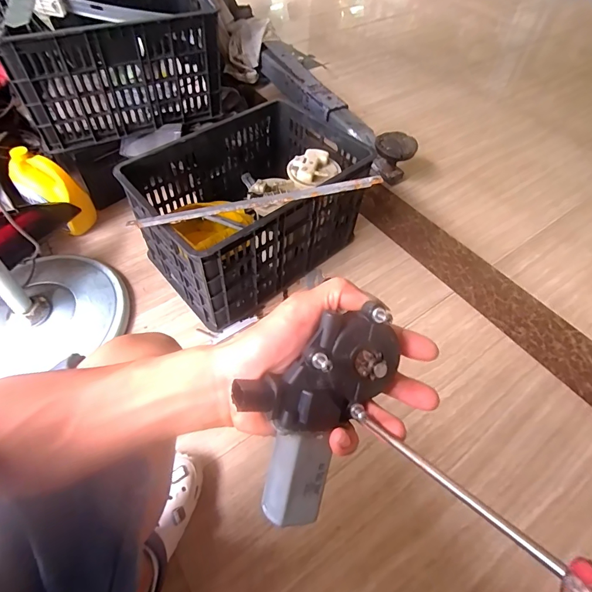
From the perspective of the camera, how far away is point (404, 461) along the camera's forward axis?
754mm

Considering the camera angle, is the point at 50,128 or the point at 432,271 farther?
the point at 432,271

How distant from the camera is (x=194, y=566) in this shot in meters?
0.65

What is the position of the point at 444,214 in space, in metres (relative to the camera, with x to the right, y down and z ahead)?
(0.427, -0.241, 1.122)

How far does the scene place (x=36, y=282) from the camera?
0.86m

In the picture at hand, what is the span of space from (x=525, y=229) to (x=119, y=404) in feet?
3.76

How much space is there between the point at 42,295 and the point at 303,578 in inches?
29.89

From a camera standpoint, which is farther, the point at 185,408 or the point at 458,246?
the point at 458,246

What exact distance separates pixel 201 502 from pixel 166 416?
51.0cm

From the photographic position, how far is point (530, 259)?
3.371 feet

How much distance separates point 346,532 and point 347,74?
5.558 ft

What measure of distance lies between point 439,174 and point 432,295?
0.50 metres

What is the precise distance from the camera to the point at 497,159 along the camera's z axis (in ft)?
4.17

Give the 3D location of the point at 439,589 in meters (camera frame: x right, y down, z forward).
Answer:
(0.220, 0.450, 0.661)

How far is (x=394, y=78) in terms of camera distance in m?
1.68

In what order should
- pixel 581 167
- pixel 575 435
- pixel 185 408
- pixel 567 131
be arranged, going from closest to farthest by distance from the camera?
pixel 185 408 < pixel 575 435 < pixel 581 167 < pixel 567 131

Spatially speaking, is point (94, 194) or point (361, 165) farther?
point (94, 194)

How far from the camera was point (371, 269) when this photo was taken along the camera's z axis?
3.261 feet

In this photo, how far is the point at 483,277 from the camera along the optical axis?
1005 mm

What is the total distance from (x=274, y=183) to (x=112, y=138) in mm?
456

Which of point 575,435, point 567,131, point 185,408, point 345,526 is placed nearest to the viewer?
point 185,408

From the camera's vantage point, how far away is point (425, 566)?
0.67 metres

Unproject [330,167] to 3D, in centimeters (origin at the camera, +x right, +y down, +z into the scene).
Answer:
(7.6, -29.2, 84.6)
